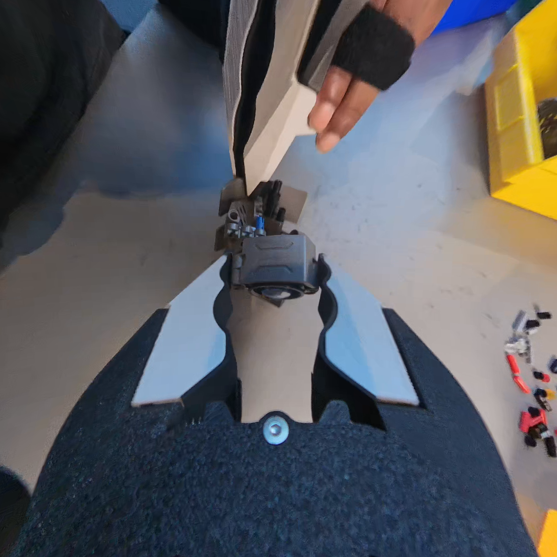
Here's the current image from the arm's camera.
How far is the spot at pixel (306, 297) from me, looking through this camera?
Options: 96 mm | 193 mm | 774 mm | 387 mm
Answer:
193 mm
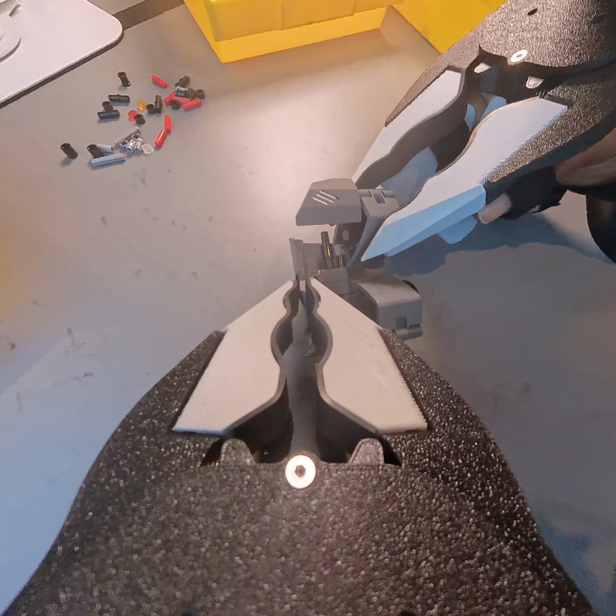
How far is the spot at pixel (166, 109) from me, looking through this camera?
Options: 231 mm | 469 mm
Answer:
231 mm
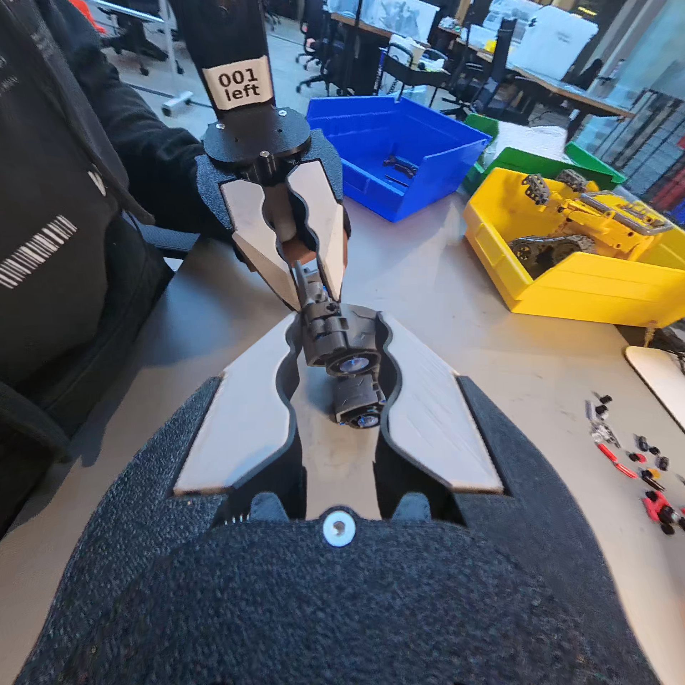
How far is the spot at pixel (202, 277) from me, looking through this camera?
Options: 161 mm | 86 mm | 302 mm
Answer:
302 mm
